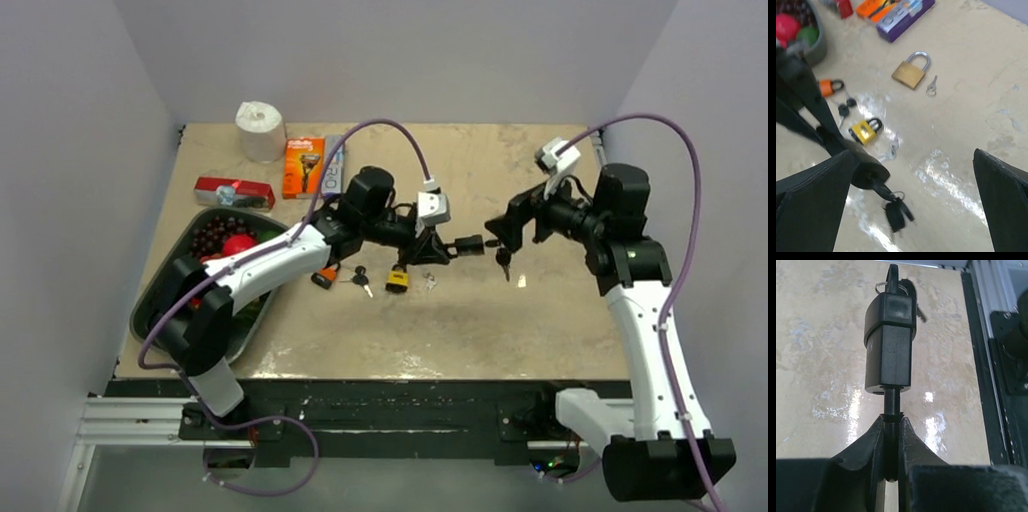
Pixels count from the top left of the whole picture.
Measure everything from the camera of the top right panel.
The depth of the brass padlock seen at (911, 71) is 19.4 inches.
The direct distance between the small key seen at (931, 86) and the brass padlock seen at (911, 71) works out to 2.3 inches.
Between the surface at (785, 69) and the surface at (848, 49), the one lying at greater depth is the surface at (848, 49).
